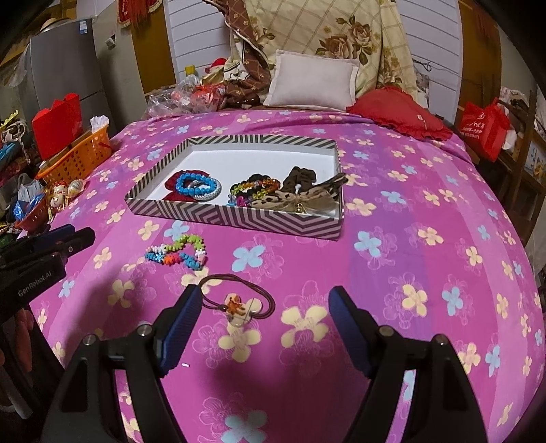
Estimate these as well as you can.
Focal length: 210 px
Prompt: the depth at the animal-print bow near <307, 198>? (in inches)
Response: 10.2

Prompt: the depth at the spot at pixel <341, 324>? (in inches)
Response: 3.6

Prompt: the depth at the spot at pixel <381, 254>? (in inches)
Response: 8.4

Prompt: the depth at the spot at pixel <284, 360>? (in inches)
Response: 5.9

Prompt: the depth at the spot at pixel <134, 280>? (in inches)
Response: 8.5

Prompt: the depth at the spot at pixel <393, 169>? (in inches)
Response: 13.3

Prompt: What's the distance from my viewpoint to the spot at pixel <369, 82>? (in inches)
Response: 27.1

